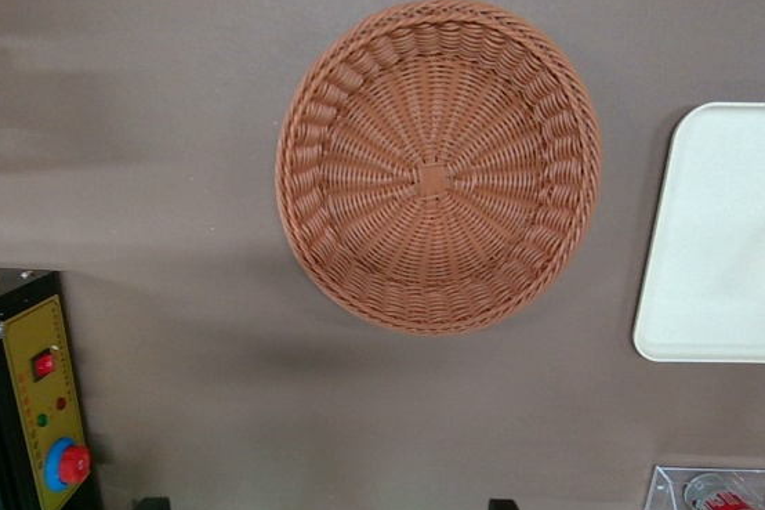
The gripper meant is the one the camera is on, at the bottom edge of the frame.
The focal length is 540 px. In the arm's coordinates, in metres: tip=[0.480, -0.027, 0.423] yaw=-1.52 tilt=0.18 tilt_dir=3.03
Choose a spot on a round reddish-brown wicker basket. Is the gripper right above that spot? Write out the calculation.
Round reddish-brown wicker basket: at (439, 147)
Going straight down, the gripper lands at: (370, 250)
Error right in the picture ≈ 0.067 m
Error up in the picture ≈ 0.100 m
Picture right, in the arm's axes = (cos(yaw), sin(yaw)) = (cos(-1.52), sin(-1.52)) = (0.051, -0.999)
Picture up, in the arm's axes = (-sin(yaw), cos(yaw)) = (0.999, 0.051)
Move = error right × picture right + error up × picture up = 0.067 × (0.051, -0.999) + 0.100 × (0.999, 0.051) = (0.103, -0.062) m
Target = tip + move = (0.480, -0.027) + (0.103, -0.062) = (0.583, -0.089) m
Length of the move = √(0.103² + (-0.062)²) = 0.120 m
Lined up (within 0.02 m)? 0.120 ≥ 0.02, so no
